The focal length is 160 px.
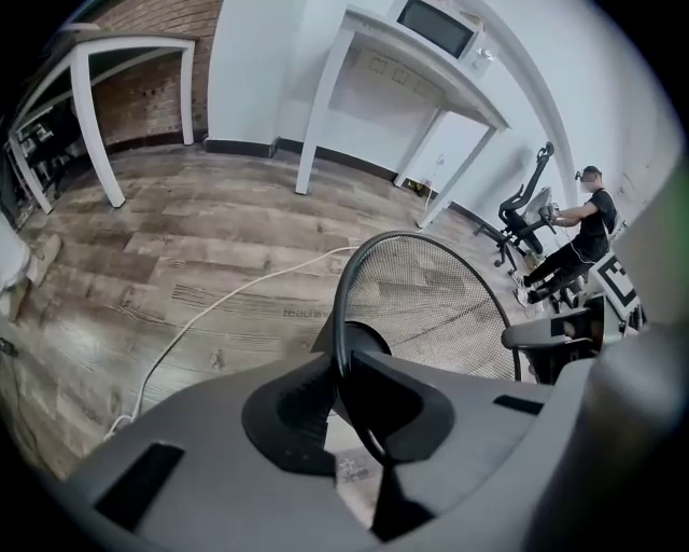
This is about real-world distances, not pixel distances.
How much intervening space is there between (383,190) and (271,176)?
0.758 metres

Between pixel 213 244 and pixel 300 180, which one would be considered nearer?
pixel 213 244

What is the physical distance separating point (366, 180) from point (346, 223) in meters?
0.597

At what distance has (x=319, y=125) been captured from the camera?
48.3cm

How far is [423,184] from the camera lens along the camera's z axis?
1.250m

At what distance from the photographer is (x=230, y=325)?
0.356 meters

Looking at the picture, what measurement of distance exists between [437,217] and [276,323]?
53.84 inches

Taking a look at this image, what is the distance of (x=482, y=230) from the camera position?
52.89 inches

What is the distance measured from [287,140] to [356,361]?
1.319 metres

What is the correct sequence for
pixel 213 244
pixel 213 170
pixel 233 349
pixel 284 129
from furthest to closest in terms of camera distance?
pixel 284 129 → pixel 213 170 → pixel 213 244 → pixel 233 349

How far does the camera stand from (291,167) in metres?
0.849

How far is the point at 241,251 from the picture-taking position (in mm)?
473

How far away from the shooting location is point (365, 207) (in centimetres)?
85.9

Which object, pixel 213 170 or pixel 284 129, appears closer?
pixel 213 170

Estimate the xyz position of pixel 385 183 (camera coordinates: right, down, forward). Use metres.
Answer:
(0.341, -0.712, 1.171)

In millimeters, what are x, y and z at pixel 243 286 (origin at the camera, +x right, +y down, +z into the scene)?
(-283, 37, 420)

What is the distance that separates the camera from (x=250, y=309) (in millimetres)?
395

